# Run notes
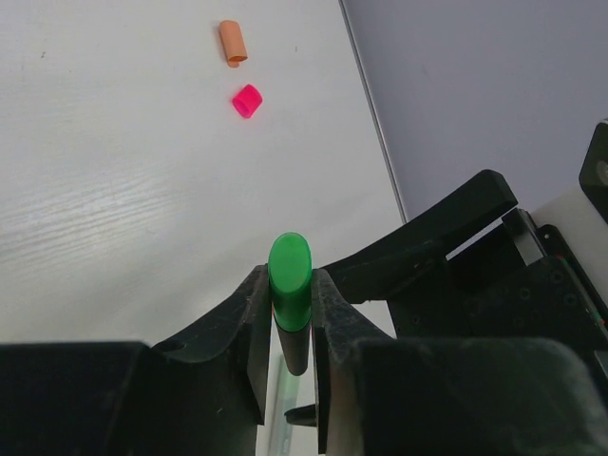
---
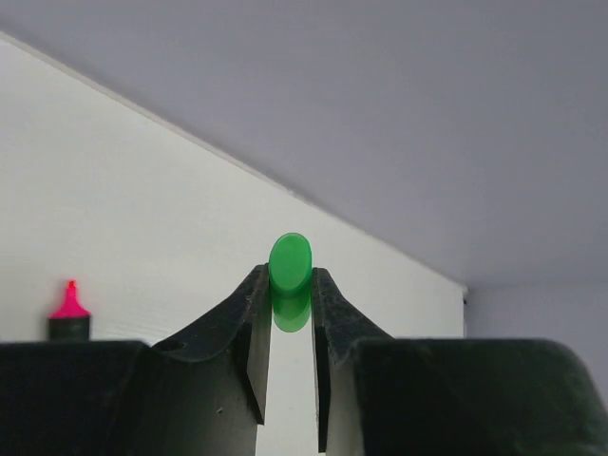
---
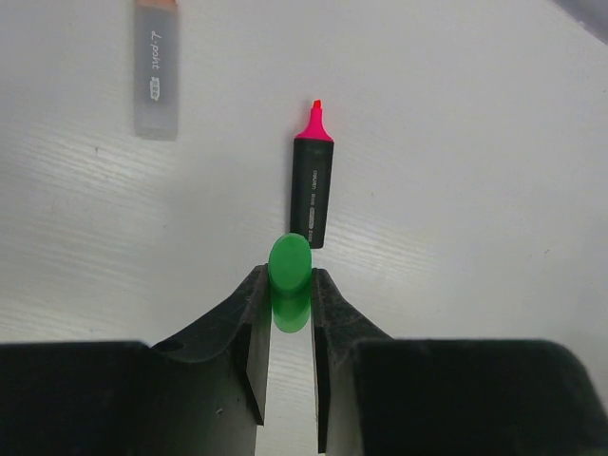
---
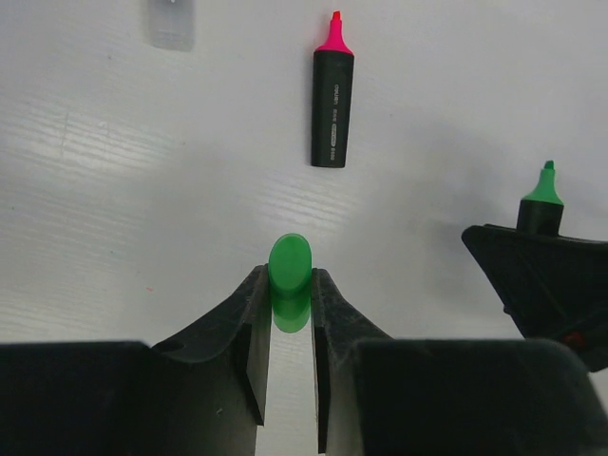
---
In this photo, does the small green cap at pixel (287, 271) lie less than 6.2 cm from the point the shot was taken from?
no

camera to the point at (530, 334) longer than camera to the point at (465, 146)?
no

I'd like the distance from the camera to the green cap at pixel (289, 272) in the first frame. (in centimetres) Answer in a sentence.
Measured from the camera, the green cap at pixel (289, 272) in the first frame is 13.1 cm away.

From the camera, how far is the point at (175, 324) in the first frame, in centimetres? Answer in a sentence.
Looking through the camera, the point at (175, 324) in the first frame is about 32.8 cm away.

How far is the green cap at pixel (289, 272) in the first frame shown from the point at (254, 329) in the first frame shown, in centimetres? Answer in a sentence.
Measured in 3D, the distance from the green cap at pixel (289, 272) in the first frame shown to the point at (254, 329) in the first frame shown is 4.5 cm.

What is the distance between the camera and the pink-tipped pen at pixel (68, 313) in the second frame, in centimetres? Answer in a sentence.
The pink-tipped pen at pixel (68, 313) in the second frame appears at a camera distance of 26.3 cm.

